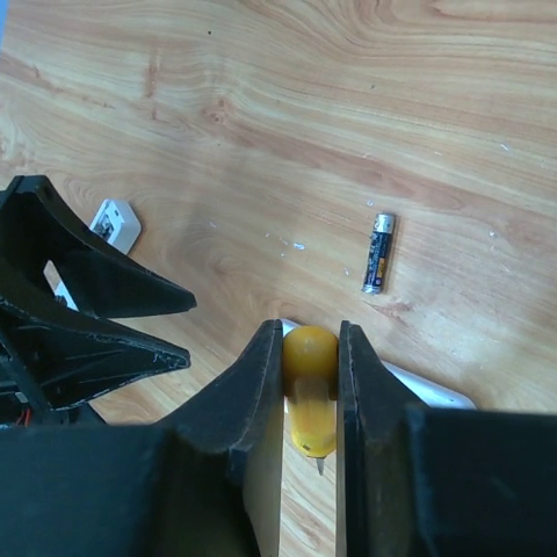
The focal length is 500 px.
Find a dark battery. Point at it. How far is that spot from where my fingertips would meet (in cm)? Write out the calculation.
Where the fingertips would meet: pixel (288, 336), depth ≈ 14.9 cm
Dark battery: pixel (383, 232), depth ≈ 26.2 cm
Ahead = object depth − fingertip depth = 26.2 − 14.9 = 11.3 cm
Right of the fingertips ≈ 4.5 cm
Down from the fingertips ≈ -4.1 cm
Distance = √(ahead² + right² + down²) = √(11.3² + 4.5² + (-4.1)²) = 12.8 cm
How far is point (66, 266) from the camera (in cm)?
30.0
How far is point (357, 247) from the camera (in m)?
0.278
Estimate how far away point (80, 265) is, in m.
0.299
